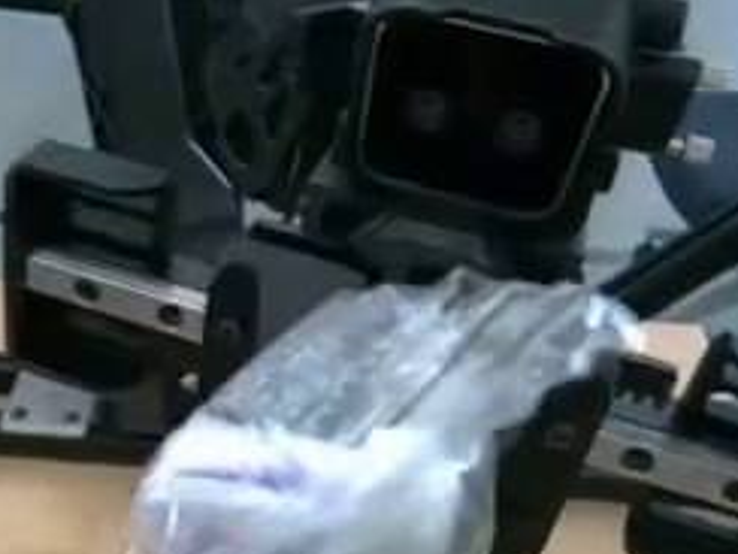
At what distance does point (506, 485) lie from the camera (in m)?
0.192

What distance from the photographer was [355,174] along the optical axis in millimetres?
204

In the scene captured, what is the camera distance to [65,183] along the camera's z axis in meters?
0.202

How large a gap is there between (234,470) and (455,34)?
0.398 feet

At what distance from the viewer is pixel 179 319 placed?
0.211 metres

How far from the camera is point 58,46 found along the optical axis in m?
3.291

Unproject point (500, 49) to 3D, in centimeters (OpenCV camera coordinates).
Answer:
(2.2, -4.0, 18.3)

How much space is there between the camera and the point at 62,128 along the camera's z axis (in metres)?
2.776

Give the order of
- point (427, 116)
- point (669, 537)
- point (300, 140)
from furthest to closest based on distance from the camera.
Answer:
point (300, 140), point (669, 537), point (427, 116)

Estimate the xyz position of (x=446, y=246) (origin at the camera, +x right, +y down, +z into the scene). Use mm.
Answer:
(15, -6, 204)

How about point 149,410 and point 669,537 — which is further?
point 149,410

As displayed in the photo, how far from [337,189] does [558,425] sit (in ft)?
0.216

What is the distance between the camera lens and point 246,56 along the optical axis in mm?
319

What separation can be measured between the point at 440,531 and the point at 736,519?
0.159 m

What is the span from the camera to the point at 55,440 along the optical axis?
52.7cm

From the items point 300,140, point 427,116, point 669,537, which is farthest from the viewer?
point 300,140

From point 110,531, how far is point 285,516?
45.4 cm

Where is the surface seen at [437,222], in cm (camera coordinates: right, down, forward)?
(1.3, -1.1, 20.6)

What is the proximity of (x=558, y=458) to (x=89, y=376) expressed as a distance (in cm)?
10.9

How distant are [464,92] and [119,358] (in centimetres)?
10.1

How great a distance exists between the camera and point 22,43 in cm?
330.2

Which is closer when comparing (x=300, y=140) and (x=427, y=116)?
(x=427, y=116)
